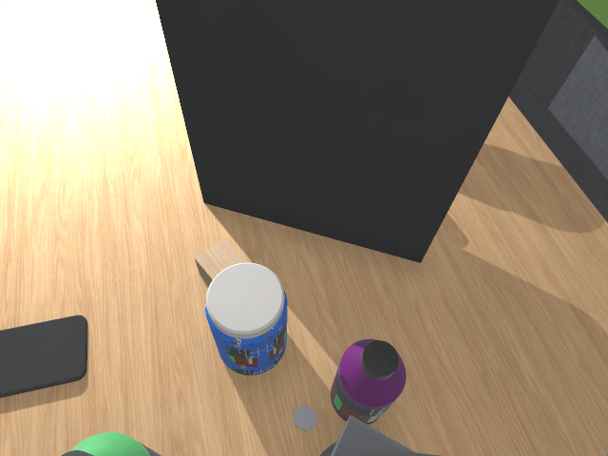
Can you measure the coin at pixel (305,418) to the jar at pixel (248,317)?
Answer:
14.5 centimetres
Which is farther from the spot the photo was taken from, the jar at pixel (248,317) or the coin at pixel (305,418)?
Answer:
the coin
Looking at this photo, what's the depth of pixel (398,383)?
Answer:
39.0 centimetres
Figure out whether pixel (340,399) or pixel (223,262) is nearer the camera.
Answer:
pixel (340,399)
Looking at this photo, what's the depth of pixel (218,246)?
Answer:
52.5 centimetres
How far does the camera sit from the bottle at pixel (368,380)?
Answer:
38.0 centimetres
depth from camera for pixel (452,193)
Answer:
45.4 centimetres
